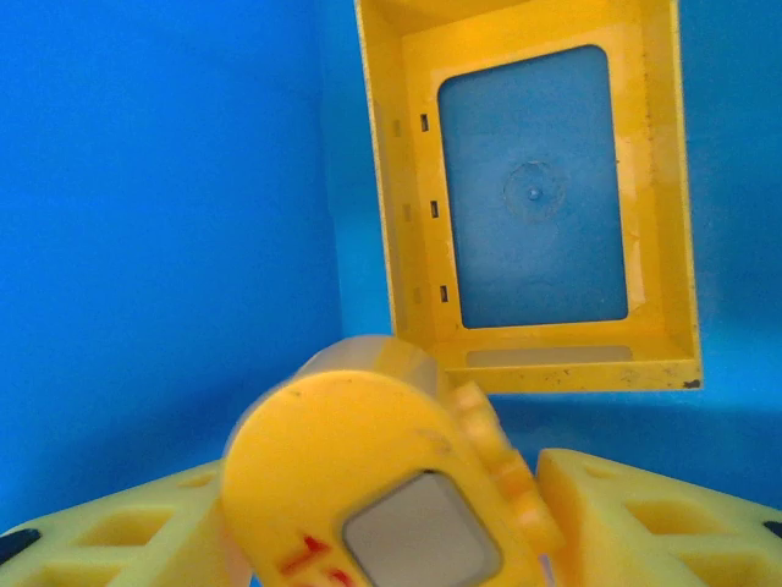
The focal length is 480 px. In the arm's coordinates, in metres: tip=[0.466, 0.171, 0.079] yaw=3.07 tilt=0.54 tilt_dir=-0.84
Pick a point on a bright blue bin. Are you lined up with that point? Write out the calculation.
Bright blue bin: at (159, 184)
Where the gripper would land: (398, 474)
Error right in the picture ≈ -0.045 m
Error up in the picture ≈ 0.058 m
Picture right, in the arm's axes = (cos(yaw), sin(yaw)) = (cos(3.07), sin(3.07)) = (-0.997, 0.072)
Picture up, in the arm's axes = (-sin(yaw), cos(yaw)) = (-0.072, -0.997)
Move = error right × picture right + error up × picture up = -0.045 × (-0.997, 0.072) + 0.058 × (-0.072, -0.997) = (0.041, -0.061) m
New position = tip + move = (0.466, 0.171) + (0.041, -0.061) = (0.507, 0.110) m
Distance to move = √(0.041² + (-0.061)²) = 0.073 m
Lined up (within 0.02 m)? 0.073 ≥ 0.02, so no
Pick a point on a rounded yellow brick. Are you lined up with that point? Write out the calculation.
Rounded yellow brick: at (367, 465)
Where the gripper would land: (398, 474)
Error right in the picture ≈ 0.006 m (measured parallel to the ground, though from here the point appears left of the landing spot)
Error up in the picture ≈ 0.013 m
Picture right, in the arm's axes = (cos(yaw), sin(yaw)) = (cos(3.07), sin(3.07)) = (-0.997, 0.072)
Picture up, in the arm's axes = (-sin(yaw), cos(yaw)) = (-0.072, -0.997)
Move = error right × picture right + error up × picture up = 0.006 × (-0.997, 0.072) + 0.013 × (-0.072, -0.997) = (-0.007, -0.013) m
New position = tip + move = (0.466, 0.171) + (-0.007, -0.013) = (0.459, 0.158) m
Distance to move = √((-0.007)² + (-0.013)²) = 0.015 m
Lined up (within 0.02 m)? 0.015 < 0.02, so yes
